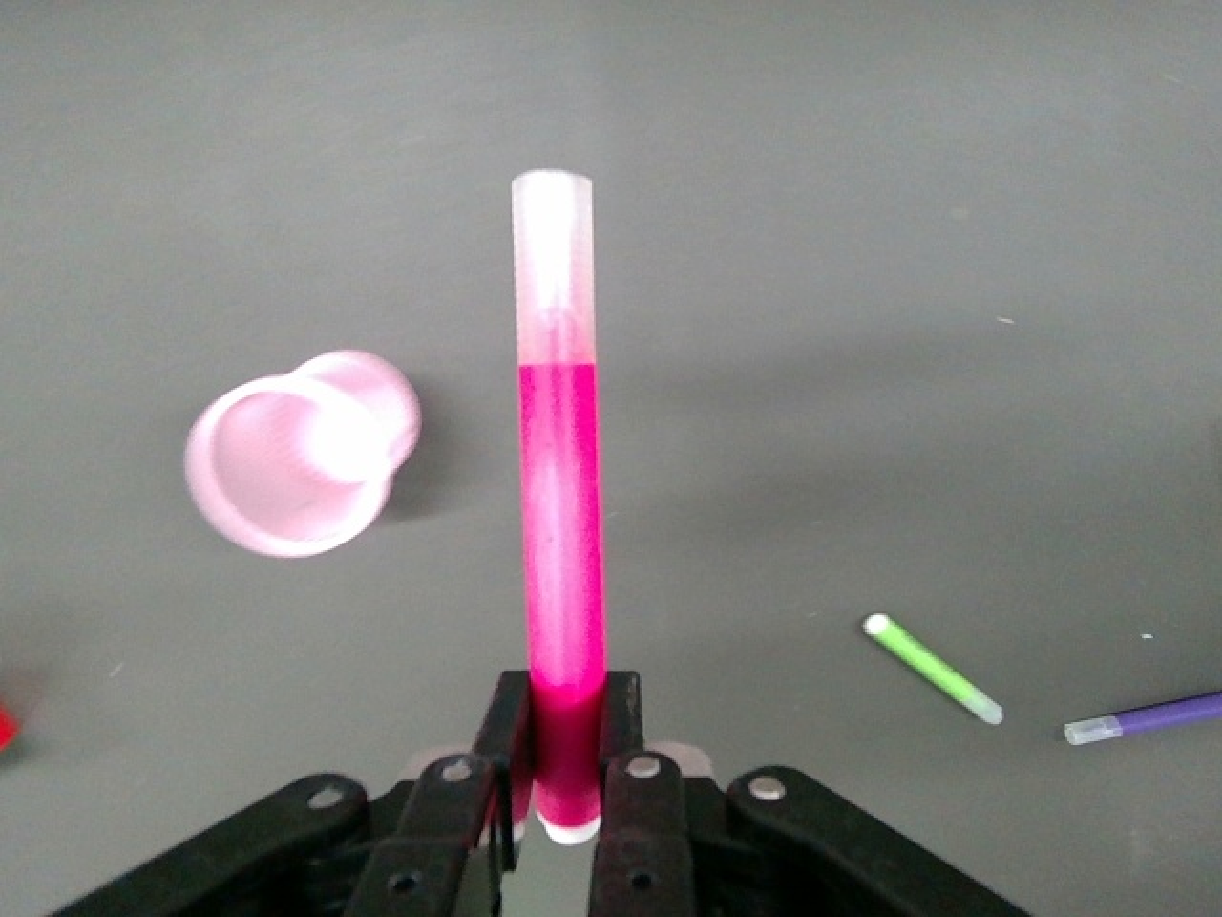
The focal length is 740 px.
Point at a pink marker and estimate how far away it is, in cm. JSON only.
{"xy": [556, 478], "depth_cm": 14.1}
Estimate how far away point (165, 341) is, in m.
0.430
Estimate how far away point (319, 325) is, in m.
0.433
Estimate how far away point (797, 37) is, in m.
0.402
